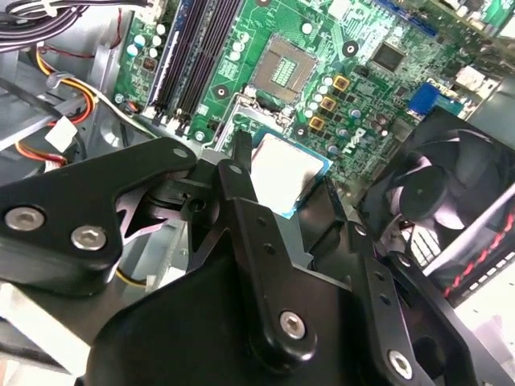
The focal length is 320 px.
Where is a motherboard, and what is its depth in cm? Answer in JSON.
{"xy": [339, 78], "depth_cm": 24.9}
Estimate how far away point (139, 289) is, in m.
0.26
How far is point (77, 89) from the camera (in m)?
0.24
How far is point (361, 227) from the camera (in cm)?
12.4
